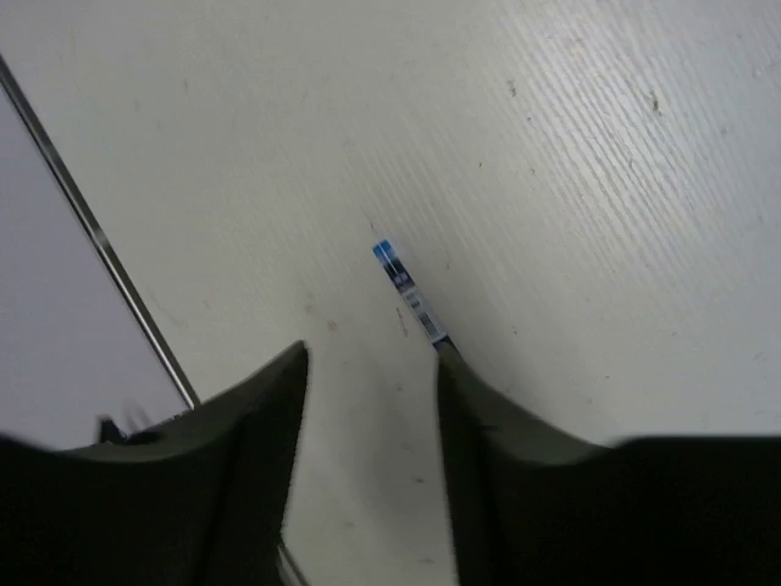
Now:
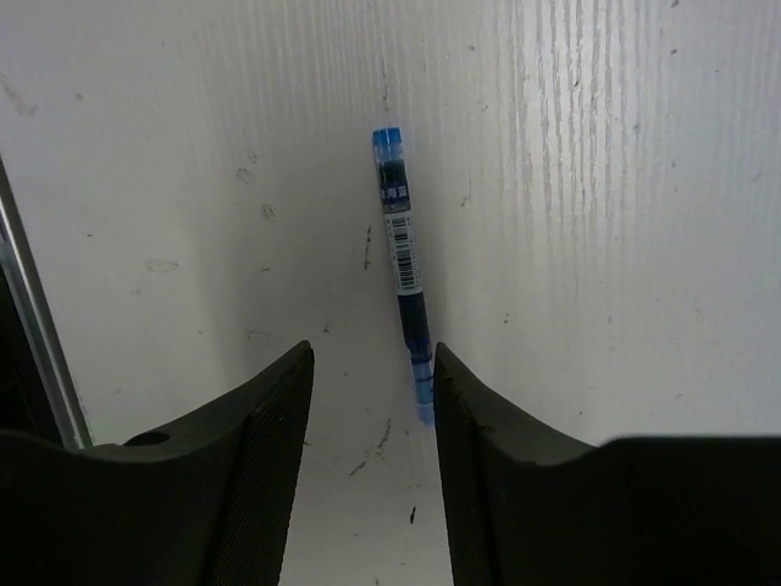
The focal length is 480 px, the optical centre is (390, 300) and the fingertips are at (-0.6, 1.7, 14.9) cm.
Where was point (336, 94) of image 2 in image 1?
[344, 238]
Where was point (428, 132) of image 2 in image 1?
[406, 234]
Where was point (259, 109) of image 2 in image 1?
[305, 267]
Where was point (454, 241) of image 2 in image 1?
[453, 293]
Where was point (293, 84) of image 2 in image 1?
[318, 244]
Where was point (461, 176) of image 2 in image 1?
[439, 250]
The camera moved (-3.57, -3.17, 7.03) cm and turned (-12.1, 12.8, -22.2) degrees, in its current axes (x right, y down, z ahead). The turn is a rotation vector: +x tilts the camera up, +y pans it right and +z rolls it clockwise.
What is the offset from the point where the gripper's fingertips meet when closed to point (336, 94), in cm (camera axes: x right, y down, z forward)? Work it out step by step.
Same point in image 1: (344, 238)
Lens distortion: small
Corrected for the turn = (344, 238) rotated by (12.1, -12.8, 22.2) degrees = (279, 91)
Shift in x = 279 - 336 = -57 px
Pixels from centre = 279 - 390 = -111 px
Depth = (focal length * move right - pixels from centre * move ahead) / shift = (480 * (-3.57) - (-111) * 7.03) / (-57) = (-1713.6 - (-780.33)) / (-57) = -933.27 / (-57) = 16.4 cm
Right of the camera = (x - centre x) * depth / focal length = (336 - 390) * 16.4 / 480 = -1.8 cm
Down from the camera = (y - centre y) * depth / focal length = (94 - 300) * 16.4 / 480 = -7.0 cm
From the fingertips = (right, down, depth) - fingertips = (-1.8, -7.0, 16.4) - (-0.6, 1.7, 14.9) = (-1.2, -8.7, 1.5) cm
Would the fingertips close on that exact spot? no
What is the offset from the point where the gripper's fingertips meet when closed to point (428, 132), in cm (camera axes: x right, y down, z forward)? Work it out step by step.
Same point in image 1: (406, 234)
Lens distortion: small
Corrected for the turn = (406, 234) rotated by (12.1, -12.8, 22.2) degrees = (344, 117)
Shift in x = 344 - 428 = -84 px
Pixels from centre = 344 - 390 = -46 px
Depth = (focal length * move right - pixels from centre * move ahead) / shift = (480 * (-3.57) - (-46) * 7.03) / (-84) = (-1713.6 - (-323.38)) / (-84) = -1390.22 / (-84) = 16.6 cm
Right of the camera = (x - centre x) * depth / focal length = (428 - 390) * 16.6 / 480 = 1.3 cm
Down from the camera = (y - centre y) * depth / focal length = (132 - 300) * 16.6 / 480 = -5.8 cm
From the fingertips = (right, down, depth) - fingertips = (1.3, -5.8, 16.6) - (-0.6, 1.7, 14.9) = (1.9, -7.5, 1.7) cm
Would the fingertips close on that exact spot? no
